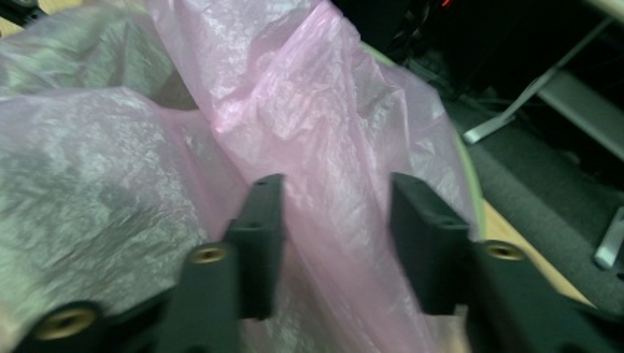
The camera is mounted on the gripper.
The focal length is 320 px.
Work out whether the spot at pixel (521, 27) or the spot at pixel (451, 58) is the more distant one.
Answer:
The spot at pixel (451, 58)
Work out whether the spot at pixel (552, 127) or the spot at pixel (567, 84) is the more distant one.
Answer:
The spot at pixel (552, 127)
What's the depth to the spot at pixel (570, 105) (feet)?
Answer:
5.0ft
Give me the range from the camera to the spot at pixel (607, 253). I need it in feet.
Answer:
4.5ft
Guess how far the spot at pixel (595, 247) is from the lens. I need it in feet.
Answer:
4.7ft
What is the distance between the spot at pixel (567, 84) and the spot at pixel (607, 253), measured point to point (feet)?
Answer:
2.6ft
